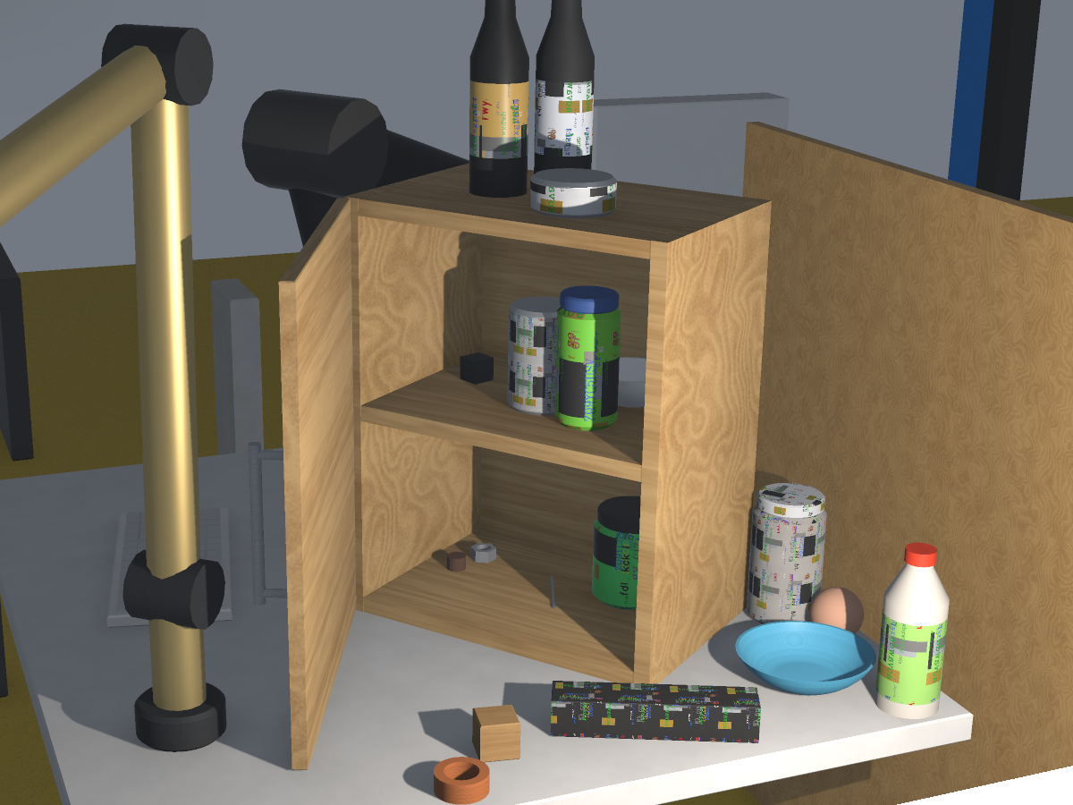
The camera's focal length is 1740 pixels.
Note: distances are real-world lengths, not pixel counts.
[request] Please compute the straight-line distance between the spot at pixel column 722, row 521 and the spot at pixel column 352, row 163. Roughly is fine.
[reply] 2 ft
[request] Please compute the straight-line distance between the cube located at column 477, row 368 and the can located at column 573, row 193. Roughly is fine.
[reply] 1 ft
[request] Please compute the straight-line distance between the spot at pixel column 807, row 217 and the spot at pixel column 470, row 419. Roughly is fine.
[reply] 3 ft
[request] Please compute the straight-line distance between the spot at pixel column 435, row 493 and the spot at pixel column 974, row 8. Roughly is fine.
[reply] 11 ft
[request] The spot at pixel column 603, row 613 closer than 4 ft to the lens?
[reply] Nope
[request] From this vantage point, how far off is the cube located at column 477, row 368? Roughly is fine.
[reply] 6 ft
